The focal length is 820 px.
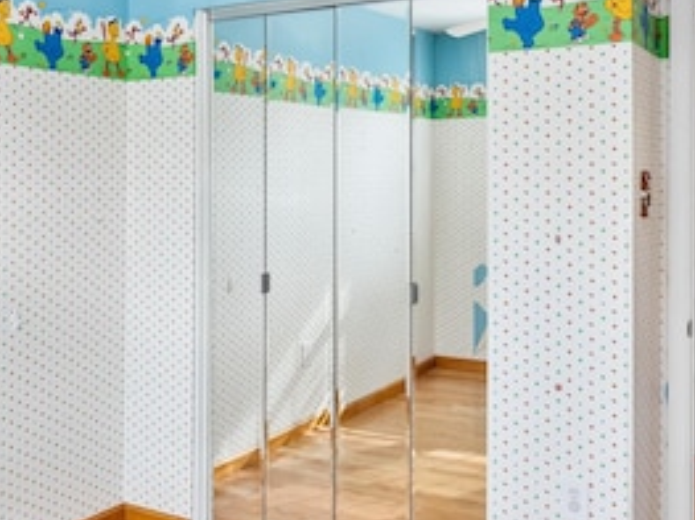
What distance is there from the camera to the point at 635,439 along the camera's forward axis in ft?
8.17

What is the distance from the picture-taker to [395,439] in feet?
9.99

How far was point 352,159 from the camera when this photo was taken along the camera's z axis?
9.85 ft

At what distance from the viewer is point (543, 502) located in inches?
103

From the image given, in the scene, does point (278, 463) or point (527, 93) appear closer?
point (527, 93)

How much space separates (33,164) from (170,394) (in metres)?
1.05

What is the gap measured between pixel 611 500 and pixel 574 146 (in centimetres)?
105

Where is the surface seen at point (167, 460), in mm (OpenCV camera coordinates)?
(-721, 794, 3375)

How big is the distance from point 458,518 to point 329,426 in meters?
0.58

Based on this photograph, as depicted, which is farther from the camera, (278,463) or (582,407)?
(278,463)

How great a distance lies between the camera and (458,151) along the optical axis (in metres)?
2.80

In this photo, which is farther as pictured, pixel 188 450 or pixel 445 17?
pixel 188 450

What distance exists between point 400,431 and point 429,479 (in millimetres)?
194

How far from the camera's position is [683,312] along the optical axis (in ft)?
8.86

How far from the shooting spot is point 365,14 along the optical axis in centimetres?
289

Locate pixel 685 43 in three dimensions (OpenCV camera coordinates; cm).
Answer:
(111, -72, 263)

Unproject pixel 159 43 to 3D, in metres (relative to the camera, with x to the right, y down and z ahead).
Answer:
(-0.76, -0.89, 3.25)

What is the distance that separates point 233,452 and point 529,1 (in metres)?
2.08

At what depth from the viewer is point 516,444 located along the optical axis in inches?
104

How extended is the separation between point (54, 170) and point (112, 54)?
56 centimetres

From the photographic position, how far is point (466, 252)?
283 cm
